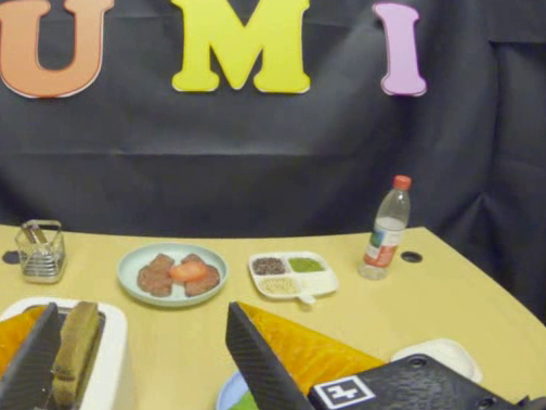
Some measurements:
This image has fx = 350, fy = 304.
1. Point to a wooden table. (Use "skip" if it's out of view.)
<178, 378>
2. If I'm looking through this camera, how far away is the red cap? (Use "skip" if it's out of view.)
25.3 inches
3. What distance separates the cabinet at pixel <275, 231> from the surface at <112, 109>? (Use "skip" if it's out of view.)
skip
4. Guess how far the surface at <360, 232> is from the lens.
43.8 inches
